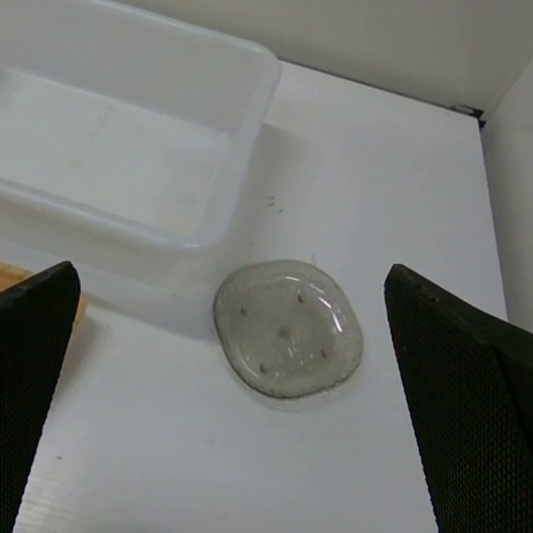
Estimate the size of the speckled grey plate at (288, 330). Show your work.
Actual size ≈ 14.3 cm
Opposite edges: (266, 262), (310, 393)
Size in pixels = √((310 - 266)² + (393 - 262)²) = 138 px
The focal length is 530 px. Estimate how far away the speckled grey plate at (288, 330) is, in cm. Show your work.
Depth = focal length · actual size / size in pixels = 530 · 14.3 / 138 = 54.9 cm
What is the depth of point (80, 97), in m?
0.682
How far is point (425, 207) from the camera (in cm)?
68.6
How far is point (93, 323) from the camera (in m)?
0.498
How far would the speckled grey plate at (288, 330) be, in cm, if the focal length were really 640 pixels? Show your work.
Depth = focal length · actual size / size in pixels = 640 · 14.3 / 138 = 66.3 cm
